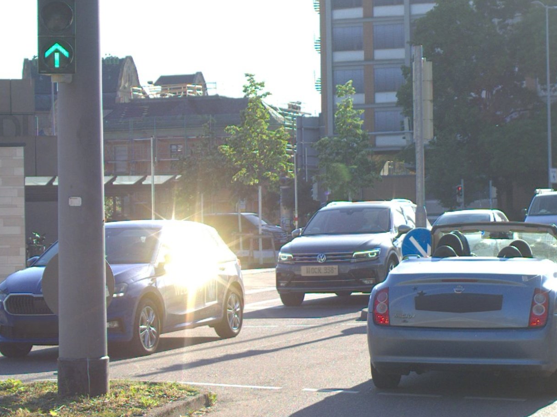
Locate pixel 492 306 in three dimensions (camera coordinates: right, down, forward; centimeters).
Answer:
(166, 76, 1216)

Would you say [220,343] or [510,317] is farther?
[220,343]

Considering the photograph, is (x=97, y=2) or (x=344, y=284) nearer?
(x=97, y=2)

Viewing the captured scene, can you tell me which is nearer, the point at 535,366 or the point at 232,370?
the point at 535,366

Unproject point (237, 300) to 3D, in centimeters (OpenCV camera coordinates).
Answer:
(-49, 109, 1875)

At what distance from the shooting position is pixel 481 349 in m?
12.1

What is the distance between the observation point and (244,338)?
19039 mm

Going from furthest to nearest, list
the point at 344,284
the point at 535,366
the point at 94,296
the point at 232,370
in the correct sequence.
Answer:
the point at 344,284 → the point at 232,370 → the point at 535,366 → the point at 94,296

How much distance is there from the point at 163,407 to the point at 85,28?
2.73 m

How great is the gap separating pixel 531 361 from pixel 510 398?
0.66 m

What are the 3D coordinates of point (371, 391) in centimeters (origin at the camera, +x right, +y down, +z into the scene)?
(79, 153, 1322)

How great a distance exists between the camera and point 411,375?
40.8 ft

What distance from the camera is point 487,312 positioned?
1235cm

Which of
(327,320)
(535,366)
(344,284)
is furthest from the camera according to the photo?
(344,284)

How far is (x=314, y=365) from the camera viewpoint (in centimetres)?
1530

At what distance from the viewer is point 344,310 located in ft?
79.4

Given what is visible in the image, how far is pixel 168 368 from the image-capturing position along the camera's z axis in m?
15.1

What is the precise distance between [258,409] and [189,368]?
3.19 m

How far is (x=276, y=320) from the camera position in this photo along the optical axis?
21855 mm

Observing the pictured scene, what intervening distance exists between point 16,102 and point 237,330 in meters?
49.0

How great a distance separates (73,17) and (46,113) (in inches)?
2241

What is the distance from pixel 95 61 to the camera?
11353mm

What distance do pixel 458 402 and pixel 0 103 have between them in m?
56.3
